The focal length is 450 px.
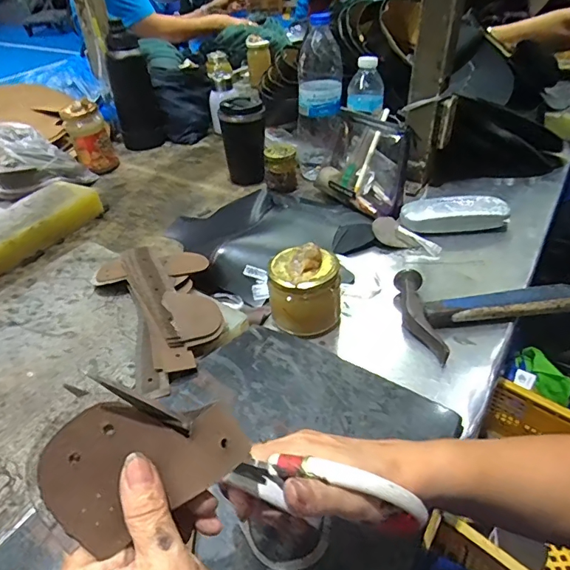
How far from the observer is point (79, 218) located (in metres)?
0.786

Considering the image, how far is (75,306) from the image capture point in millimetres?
552

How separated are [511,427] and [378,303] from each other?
0.677m

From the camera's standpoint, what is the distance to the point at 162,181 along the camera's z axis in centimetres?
91.2

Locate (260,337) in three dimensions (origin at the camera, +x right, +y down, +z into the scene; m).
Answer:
(-0.027, 0.057, 0.486)

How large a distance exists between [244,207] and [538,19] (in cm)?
85.9

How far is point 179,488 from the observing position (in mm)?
220

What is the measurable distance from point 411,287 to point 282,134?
566mm

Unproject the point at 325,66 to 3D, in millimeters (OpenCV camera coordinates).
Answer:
(71, -379, 777)

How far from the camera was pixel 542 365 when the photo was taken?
125.3 centimetres

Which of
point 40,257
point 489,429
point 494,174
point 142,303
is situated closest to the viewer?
point 142,303

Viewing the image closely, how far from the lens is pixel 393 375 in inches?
19.21

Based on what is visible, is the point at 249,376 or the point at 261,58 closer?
the point at 249,376

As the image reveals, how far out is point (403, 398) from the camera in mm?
427

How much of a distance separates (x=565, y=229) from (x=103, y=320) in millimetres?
1074

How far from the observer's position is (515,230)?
2.259ft

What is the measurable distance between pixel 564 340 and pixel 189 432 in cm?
160.1

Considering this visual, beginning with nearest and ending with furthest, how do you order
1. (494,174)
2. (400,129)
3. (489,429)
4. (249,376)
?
1. (249,376)
2. (400,129)
3. (494,174)
4. (489,429)

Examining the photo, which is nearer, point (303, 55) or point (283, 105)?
point (303, 55)

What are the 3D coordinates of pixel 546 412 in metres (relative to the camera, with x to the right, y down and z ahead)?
(0.553, 0.269, 0.951)

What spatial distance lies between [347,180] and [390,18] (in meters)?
0.360

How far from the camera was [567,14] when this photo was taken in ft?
3.196

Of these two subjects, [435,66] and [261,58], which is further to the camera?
[261,58]
